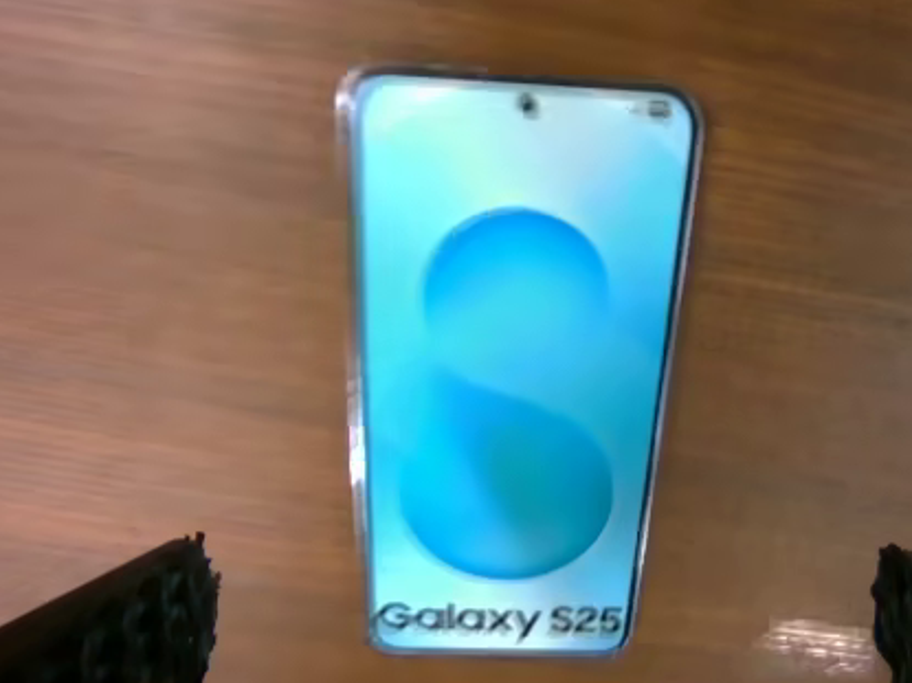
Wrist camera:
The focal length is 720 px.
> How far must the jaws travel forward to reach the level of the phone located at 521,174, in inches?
Something like 3.1 in.
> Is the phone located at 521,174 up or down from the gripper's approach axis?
Move the gripper up.
